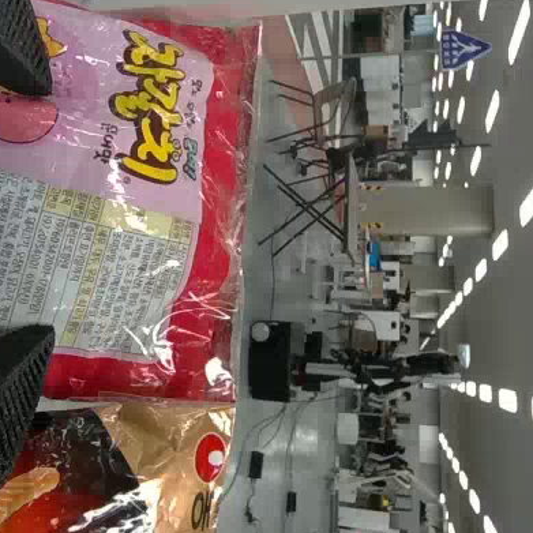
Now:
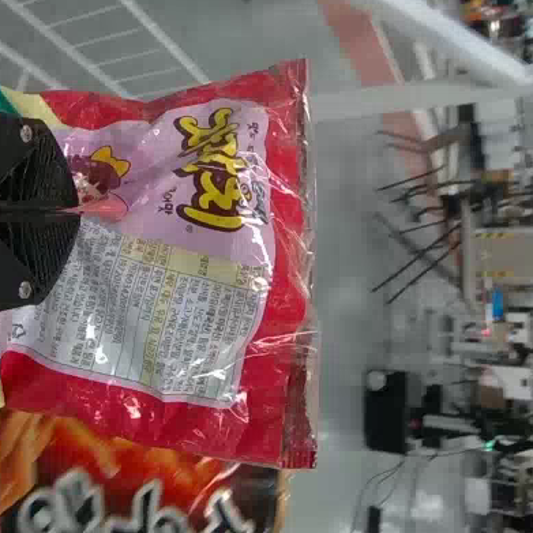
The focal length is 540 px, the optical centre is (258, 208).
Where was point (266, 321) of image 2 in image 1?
moved
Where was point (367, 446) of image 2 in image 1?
[251, 396]
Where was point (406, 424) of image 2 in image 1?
[290, 372]
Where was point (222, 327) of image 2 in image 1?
moved
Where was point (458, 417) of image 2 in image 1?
[338, 364]
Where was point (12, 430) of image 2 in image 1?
out of view
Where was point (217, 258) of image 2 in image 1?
moved
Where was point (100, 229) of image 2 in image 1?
moved
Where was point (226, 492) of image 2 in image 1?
out of view
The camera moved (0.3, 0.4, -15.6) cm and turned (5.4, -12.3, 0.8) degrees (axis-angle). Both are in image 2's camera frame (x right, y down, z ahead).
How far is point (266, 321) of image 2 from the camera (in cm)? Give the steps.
Same point in image 1: it moved, so can't triangulate
Depth ≈ 16.4 cm
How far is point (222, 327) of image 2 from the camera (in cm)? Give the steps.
Same point in image 1: it moved, so can't triangulate
Depth ≈ 16.0 cm
